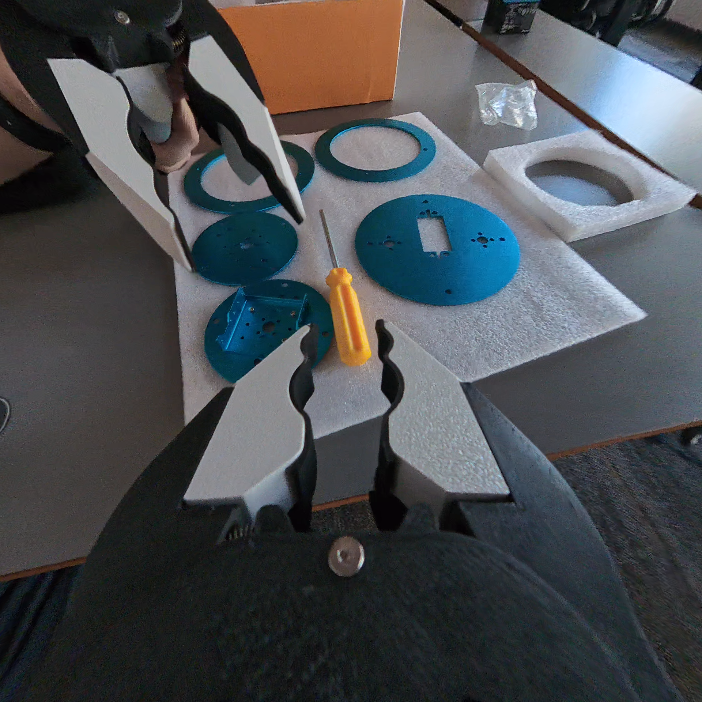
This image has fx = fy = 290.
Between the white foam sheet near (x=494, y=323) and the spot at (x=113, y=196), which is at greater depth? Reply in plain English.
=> The spot at (x=113, y=196) is further.
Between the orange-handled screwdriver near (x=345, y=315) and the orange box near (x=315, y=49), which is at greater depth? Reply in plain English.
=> The orange box is further.
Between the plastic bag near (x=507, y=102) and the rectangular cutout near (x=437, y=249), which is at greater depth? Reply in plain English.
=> The plastic bag is further.
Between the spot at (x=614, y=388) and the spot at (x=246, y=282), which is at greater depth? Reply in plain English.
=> The spot at (x=246, y=282) is further.
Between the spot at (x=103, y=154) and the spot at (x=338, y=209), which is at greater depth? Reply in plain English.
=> The spot at (x=338, y=209) is further.
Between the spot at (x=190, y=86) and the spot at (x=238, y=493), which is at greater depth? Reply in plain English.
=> The spot at (x=190, y=86) is further.
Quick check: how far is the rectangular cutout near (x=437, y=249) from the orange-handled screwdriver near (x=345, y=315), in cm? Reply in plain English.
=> Roughly 10.1 centimetres.
